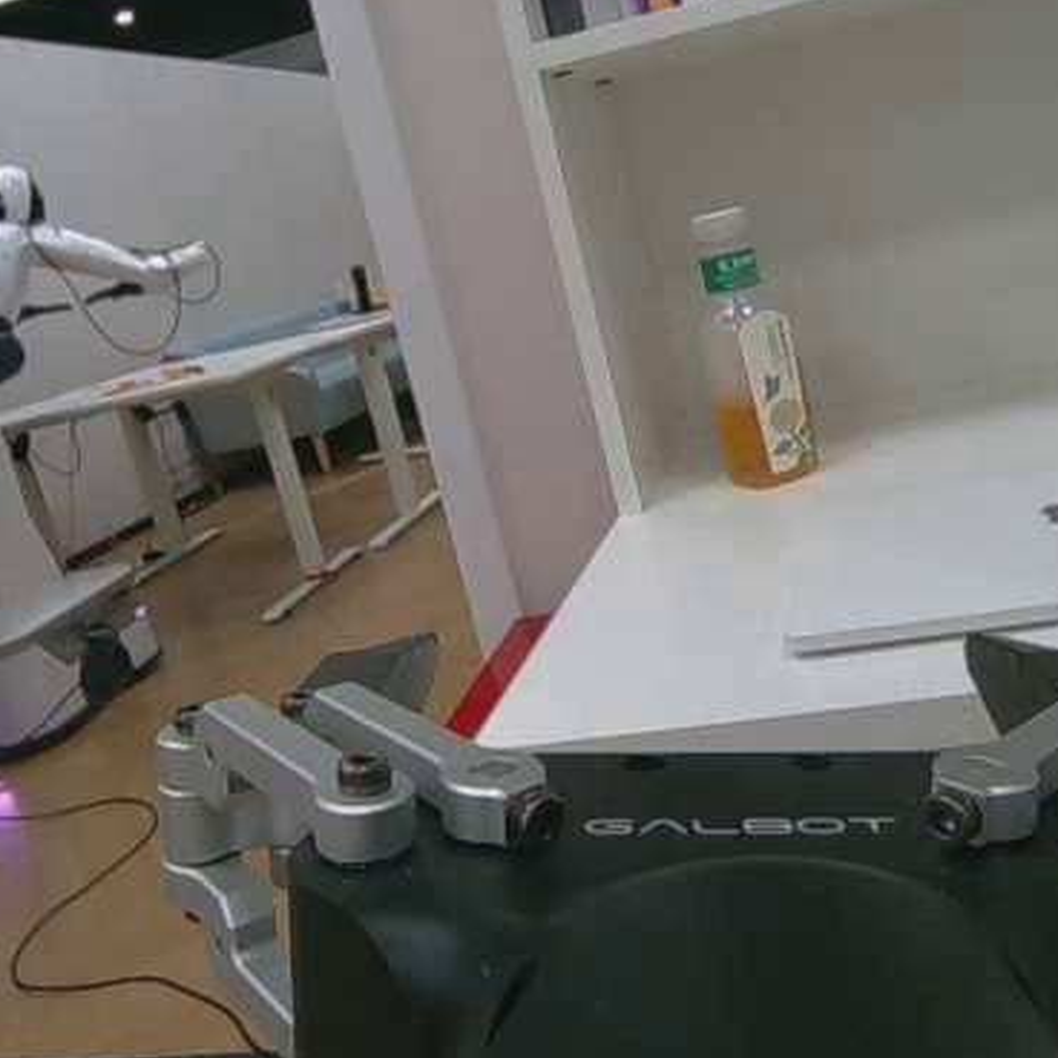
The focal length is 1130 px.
1. Quick one: is the bottle at pixel x=766, y=424 under 30 mm wide? (yes/no)
no
2. Measure the bottle at pixel x=766, y=424 for me, longest side. Reply in plain English.
Lengthwise, the bottle at pixel x=766, y=424 comes in at around 195 mm.
